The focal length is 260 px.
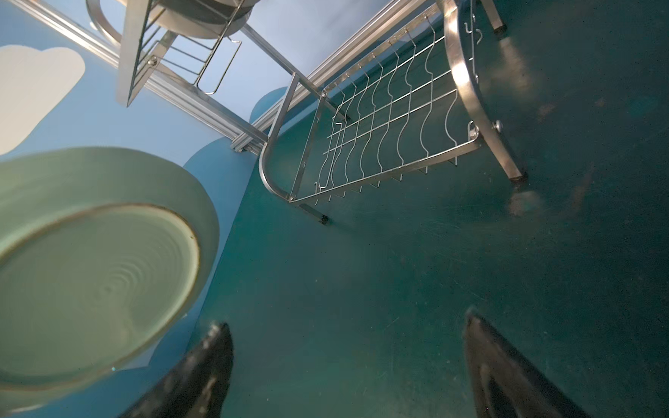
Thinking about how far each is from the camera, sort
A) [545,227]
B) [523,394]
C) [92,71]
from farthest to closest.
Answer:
[92,71] > [545,227] > [523,394]

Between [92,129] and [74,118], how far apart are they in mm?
40

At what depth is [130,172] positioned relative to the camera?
0.646ft

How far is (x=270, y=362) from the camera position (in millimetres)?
433

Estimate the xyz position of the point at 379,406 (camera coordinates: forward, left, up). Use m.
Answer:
(0.276, -0.048, -0.190)

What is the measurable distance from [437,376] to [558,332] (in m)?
0.107

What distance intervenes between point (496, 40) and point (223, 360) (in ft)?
1.484

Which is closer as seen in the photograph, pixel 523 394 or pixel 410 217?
pixel 523 394

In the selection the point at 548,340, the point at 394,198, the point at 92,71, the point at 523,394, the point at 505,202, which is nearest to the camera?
the point at 523,394

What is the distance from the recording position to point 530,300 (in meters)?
0.215

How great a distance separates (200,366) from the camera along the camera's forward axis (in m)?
0.077

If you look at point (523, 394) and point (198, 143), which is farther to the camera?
point (198, 143)

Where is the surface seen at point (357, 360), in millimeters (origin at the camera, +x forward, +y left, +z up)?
(315, -29, -168)

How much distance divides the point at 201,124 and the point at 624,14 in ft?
3.148

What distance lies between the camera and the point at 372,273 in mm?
349

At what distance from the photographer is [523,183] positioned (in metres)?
0.251

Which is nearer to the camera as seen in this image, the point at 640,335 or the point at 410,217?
the point at 640,335

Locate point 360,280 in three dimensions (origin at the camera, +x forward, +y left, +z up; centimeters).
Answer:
(36.1, -3.8, -9.1)

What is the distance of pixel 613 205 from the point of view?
0.646 feet

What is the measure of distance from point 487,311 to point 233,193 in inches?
32.76

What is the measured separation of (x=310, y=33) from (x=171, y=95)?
19.80 inches

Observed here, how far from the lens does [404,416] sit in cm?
25.5

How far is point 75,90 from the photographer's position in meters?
0.653
